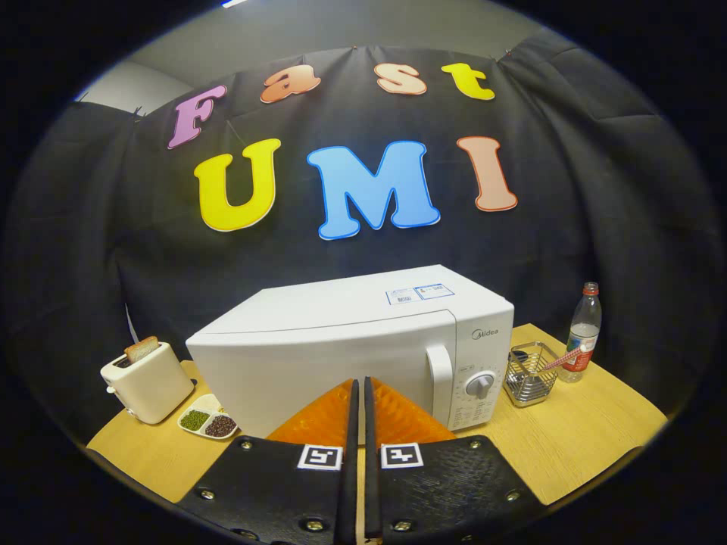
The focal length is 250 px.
From the camera's point of view, is the small dish at x=209, y=421 more than 20 cm away? (yes/no) yes
Distance from camera to the spot at pixel x=293, y=109 minus distance to the dial at x=478, y=384: what is it? [cm] Number only. 37.9
Need the farther of the spot at pixel x=245, y=116 and the door handle at x=440, y=375 from the camera. spot at pixel x=245, y=116
The spot at pixel x=372, y=219 and the microwave at x=358, y=341: which one is nearer to the camera? microwave at x=358, y=341
Estimate how far from the lens the spot at pixel x=379, y=281 is. [cm] Number only. 42.0
Who's farther from the camera here, the spot at pixel x=547, y=369 or the spot at pixel x=455, y=150? spot at pixel x=455, y=150
